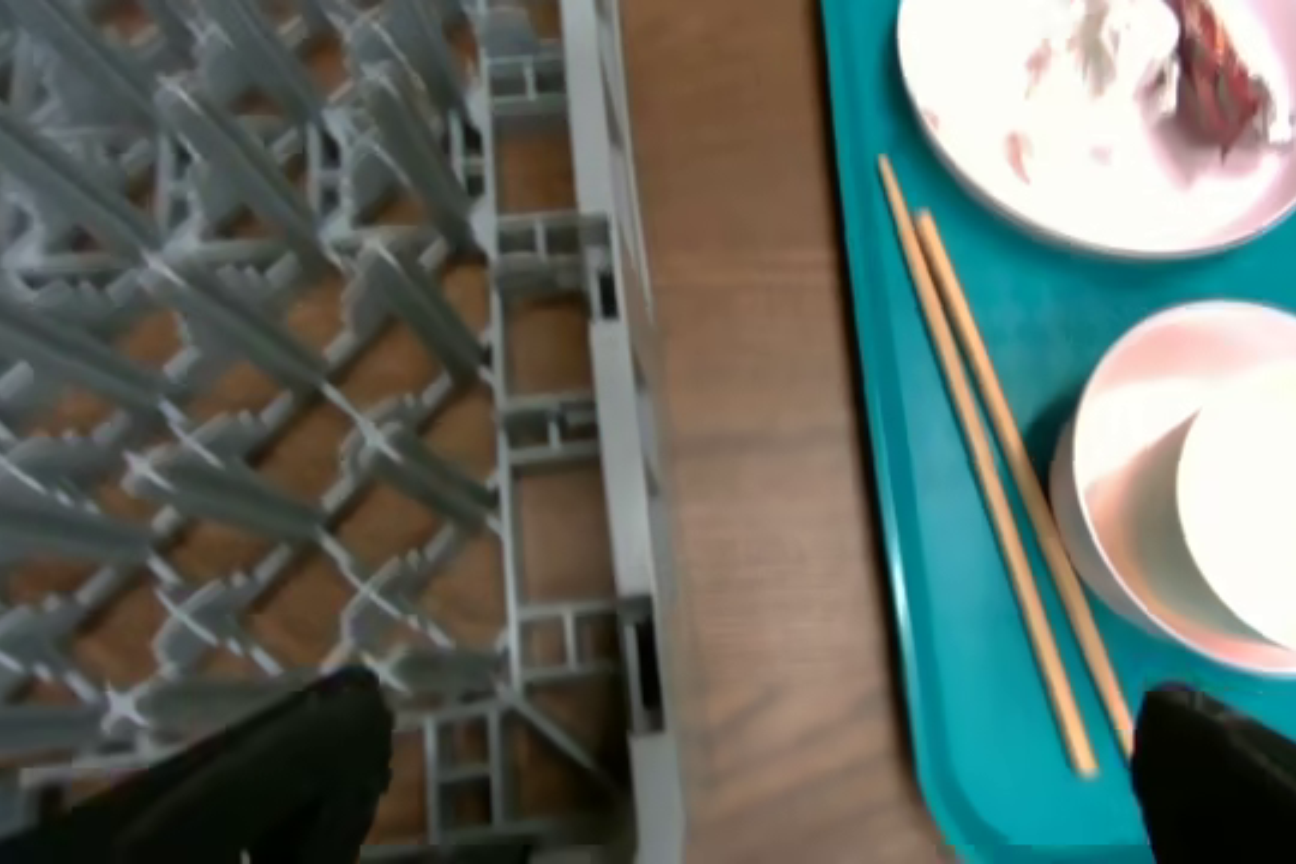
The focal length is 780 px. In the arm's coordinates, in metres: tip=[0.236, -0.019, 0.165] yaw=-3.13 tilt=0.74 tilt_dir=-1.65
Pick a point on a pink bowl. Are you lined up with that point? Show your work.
Pink bowl: at (1203, 344)
Where the gripper would land if lowered straight down: (718, 675)
Gap right in the picture ≈ 0.163 m
Gap up in the picture ≈ 0.111 m
Picture right, in the arm's axes = (cos(yaw), sin(yaw)) = (cos(-3.13), sin(-3.13)) = (-1.000, -0.012)
Picture up, in the arm's axes = (-sin(yaw), cos(yaw)) = (0.012, -1.000)
Move = gap right * picture right + gap up * picture up = 0.163 * (-1.000, -0.012) + 0.111 * (0.012, -1.000) = (-0.162, -0.113) m
New position = tip + move = (0.236, -0.019) + (-0.162, -0.113) = (0.074, -0.132) m
Distance to move = sqrt((-0.162)^2 + (-0.113)^2) = 0.198 m
Lined up (within 0.02 m)? 0.198 >= 0.02, so no
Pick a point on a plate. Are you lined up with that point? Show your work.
Plate: at (1143, 195)
Where the gripper would land if lowered straight down: (718, 675)
Gap right in the picture ≈ 0.170 m
Gap up in the picture ≈ 0.189 m
Picture right, in the arm's axes = (cos(yaw), sin(yaw)) = (cos(-3.13), sin(-3.13)) = (-1.000, -0.012)
Picture up, in the arm's axes = (-sin(yaw), cos(yaw)) = (0.012, -1.000)
Move = gap right * picture right + gap up * picture up = 0.170 * (-1.000, -0.012) + 0.189 * (0.012, -1.000) = (-0.168, -0.191) m
New position = tip + move = (0.236, -0.019) + (-0.168, -0.191) = (0.068, -0.210) m
Distance to move = sqrt((-0.168)^2 + (-0.191)^2) = 0.254 m
Lined up (within 0.02 m)? 0.254 >= 0.02, so no
